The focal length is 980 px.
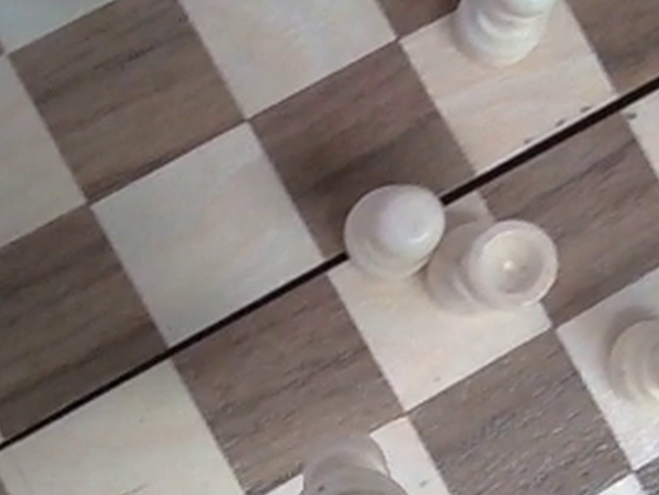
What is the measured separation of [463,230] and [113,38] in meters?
0.069

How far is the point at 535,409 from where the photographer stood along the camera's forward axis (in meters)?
0.171

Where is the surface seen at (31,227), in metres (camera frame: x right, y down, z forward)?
(-0.051, -0.003, 0.168)

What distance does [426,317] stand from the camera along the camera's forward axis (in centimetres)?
17.1

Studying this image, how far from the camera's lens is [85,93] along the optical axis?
0.170 metres

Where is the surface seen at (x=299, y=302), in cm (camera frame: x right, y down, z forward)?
(-0.5, 0.9, 16.9)

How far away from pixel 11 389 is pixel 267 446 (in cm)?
4.4

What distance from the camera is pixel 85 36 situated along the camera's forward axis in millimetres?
171

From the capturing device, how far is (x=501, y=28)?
0.163 m

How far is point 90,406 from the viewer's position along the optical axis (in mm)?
166

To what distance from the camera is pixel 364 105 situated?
172mm

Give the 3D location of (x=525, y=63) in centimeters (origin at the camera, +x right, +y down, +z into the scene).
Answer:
(3.6, -3.3, 17.4)

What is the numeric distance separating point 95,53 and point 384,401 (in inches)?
3.09

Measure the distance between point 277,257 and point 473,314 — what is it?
0.117 ft

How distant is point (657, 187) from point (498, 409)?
0.050m

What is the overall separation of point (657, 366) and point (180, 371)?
0.263 feet

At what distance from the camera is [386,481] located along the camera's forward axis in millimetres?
112

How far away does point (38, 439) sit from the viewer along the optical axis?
16.6 centimetres
